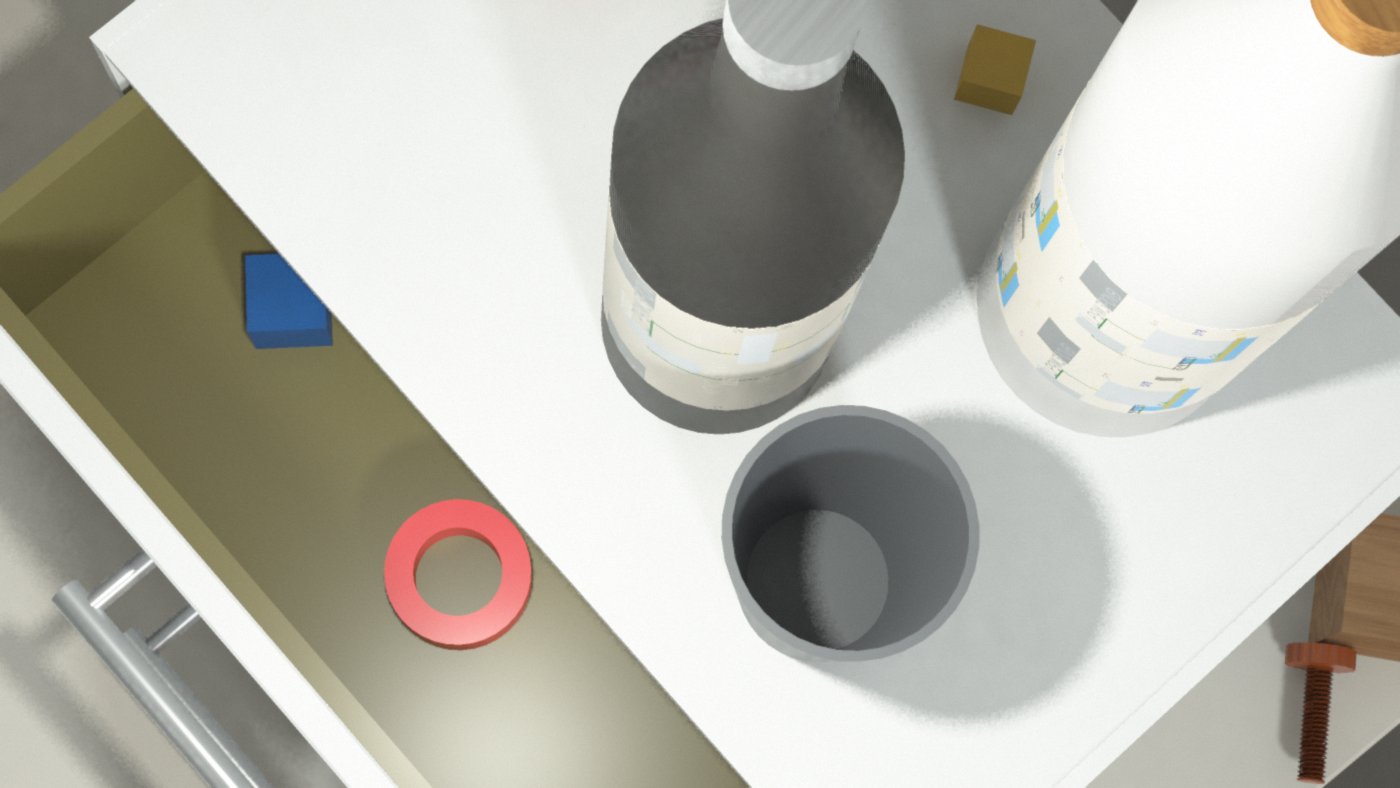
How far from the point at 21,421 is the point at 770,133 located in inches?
23.26

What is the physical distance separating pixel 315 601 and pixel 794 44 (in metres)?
0.46

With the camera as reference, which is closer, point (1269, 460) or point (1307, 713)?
point (1269, 460)

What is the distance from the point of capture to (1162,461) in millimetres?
877

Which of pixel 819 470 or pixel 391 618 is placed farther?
pixel 391 618

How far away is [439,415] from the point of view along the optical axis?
0.87m

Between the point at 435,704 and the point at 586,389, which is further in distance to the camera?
the point at 435,704

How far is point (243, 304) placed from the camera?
1004 millimetres

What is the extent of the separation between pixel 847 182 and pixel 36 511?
0.56 m

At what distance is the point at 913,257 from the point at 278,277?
24.0cm

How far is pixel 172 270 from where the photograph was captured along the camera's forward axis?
39.57 inches

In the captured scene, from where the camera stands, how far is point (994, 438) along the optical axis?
2.874ft

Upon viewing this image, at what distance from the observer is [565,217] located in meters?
0.88

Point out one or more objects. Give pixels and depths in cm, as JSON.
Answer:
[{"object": "cup", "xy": [848, 535], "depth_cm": 86.3}, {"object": "bolt", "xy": [1317, 700], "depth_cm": 111.6}]

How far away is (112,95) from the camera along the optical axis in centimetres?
116.3

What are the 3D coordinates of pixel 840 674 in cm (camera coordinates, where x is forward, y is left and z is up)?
(85.8, -4.5, -8.9)

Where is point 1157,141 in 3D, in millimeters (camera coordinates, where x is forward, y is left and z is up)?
(649, -110, 61)

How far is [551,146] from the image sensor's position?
0.89 metres
